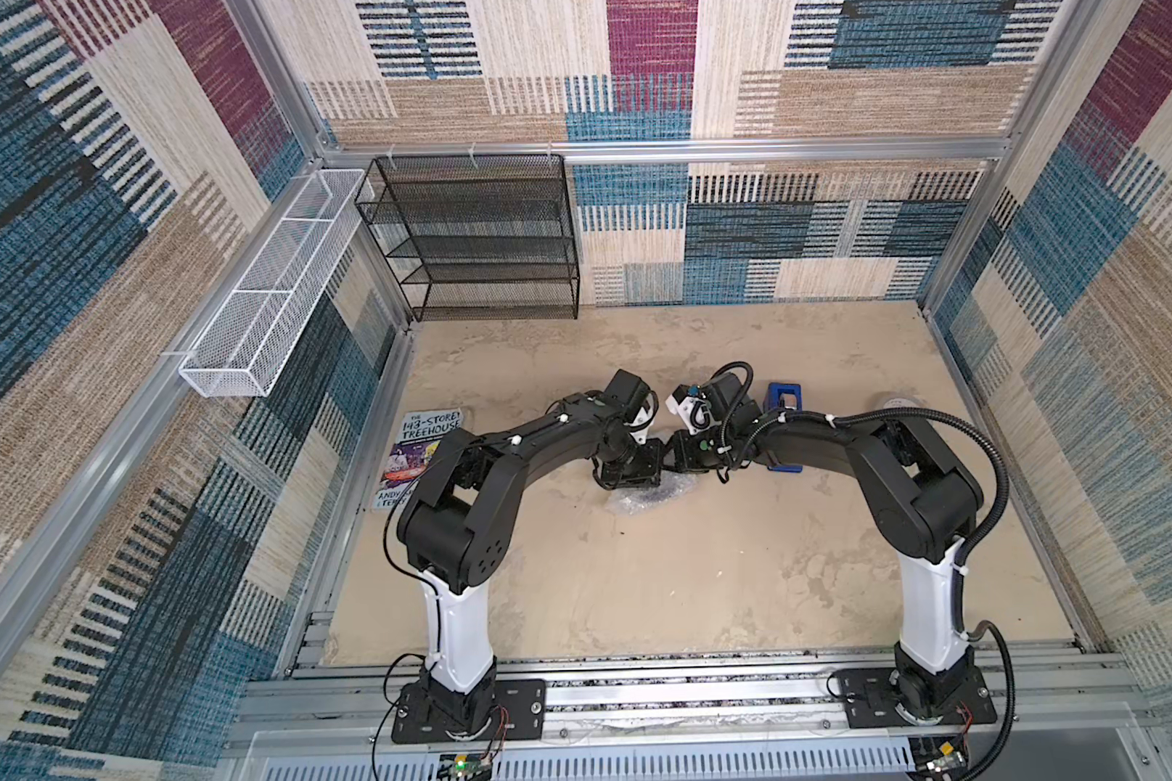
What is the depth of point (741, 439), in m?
0.768
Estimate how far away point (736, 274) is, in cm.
121.3
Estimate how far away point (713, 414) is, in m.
0.840
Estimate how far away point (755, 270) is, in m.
1.205
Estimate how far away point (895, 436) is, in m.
0.594
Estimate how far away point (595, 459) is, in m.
0.801
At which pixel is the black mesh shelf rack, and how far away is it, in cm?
(489, 236), 112.6 cm
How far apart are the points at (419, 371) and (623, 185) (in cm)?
56.2
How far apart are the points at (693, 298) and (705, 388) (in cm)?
46.9
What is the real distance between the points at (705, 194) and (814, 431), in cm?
57.7
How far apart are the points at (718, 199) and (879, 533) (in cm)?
70.7
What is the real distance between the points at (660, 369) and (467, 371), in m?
0.402
